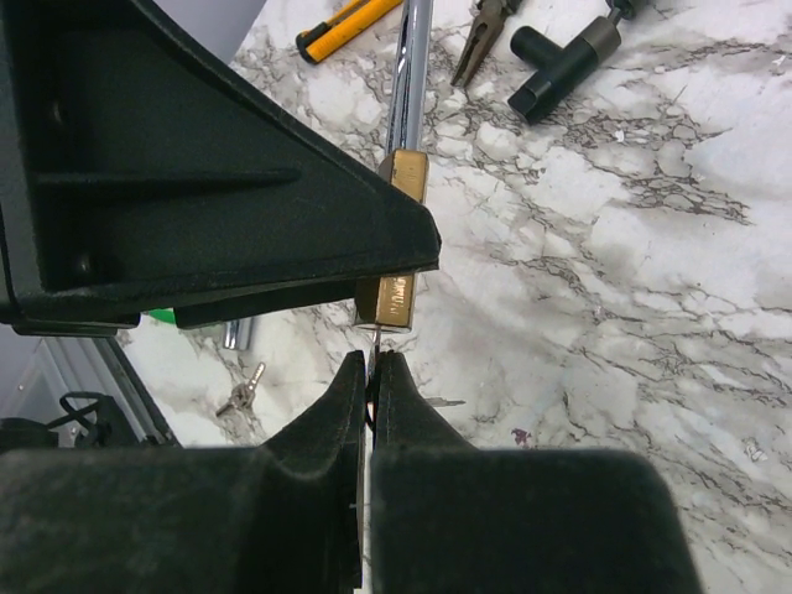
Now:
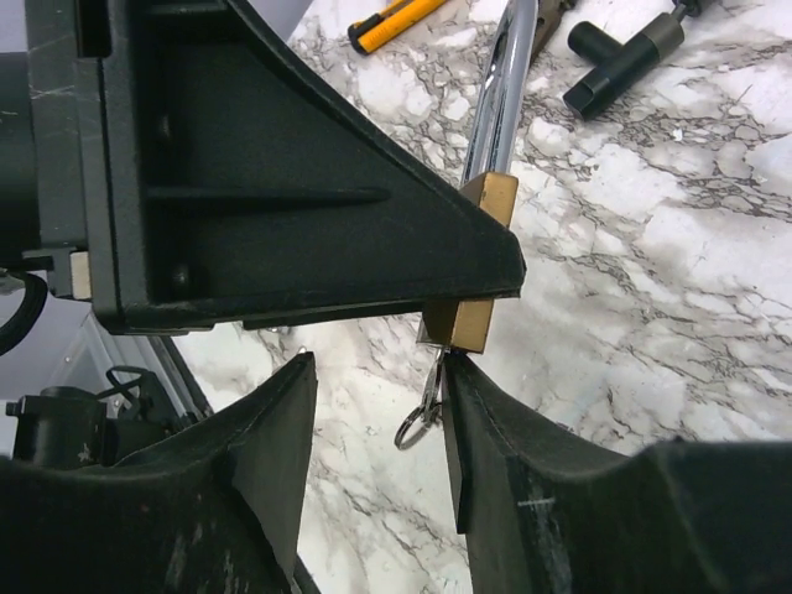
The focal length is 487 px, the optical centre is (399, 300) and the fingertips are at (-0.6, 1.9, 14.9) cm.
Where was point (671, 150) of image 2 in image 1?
[614, 151]
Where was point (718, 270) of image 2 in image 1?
[663, 268]
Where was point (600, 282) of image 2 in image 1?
[552, 285]
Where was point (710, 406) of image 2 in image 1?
[662, 404]
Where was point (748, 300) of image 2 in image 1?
[692, 297]
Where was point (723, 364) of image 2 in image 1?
[672, 362]
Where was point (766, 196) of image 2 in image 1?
[705, 193]
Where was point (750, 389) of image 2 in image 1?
[698, 385]
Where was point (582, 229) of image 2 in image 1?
[532, 232]
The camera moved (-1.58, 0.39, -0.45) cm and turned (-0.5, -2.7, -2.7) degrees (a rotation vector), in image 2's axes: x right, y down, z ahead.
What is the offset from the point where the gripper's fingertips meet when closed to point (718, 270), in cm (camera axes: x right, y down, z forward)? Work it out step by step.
Same point in image 1: (663, 268)
Lens distortion: small
With the camera's turn undone = (663, 268) rotated by (0.5, 2.7, 2.7) degrees = (695, 276)
Parallax in x = 695 - 718 = -23 px
Pixels from centre = 695 - 399 = 296 px
Depth = (focal length * move right - pixels from centre * move ahead) / parallax = (487 * (-1.58) - 296 * (-0.45)) / (-23) = (-769.46 - (-133.2)) / (-23) = -636.26 / (-23) = 27.7 cm
Right of the camera: about 18.4 cm
Down from the camera: about -1.7 cm
From the fingertips = (right, down, depth) - fingertips = (18.4, -1.7, 27.7) - (-0.6, 1.9, 14.9) = (19.0, -3.6, 12.8) cm
Would the fingertips close on that exact spot? no
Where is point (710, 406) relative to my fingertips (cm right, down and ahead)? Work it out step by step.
Same point in image 1: (662, 404)
Lens distortion: small, but the point shifts too little to triangulate reliably
Depth by eye: about 25.4 cm
Right of the camera: about 16.5 cm
Down from the camera: about 5.6 cm
From the fingertips = (right, down, depth) - fingertips = (16.5, 5.6, 25.4) - (-0.6, 1.9, 14.9) = (17.1, 3.7, 10.5) cm
Would the fingertips close on that exact spot? no
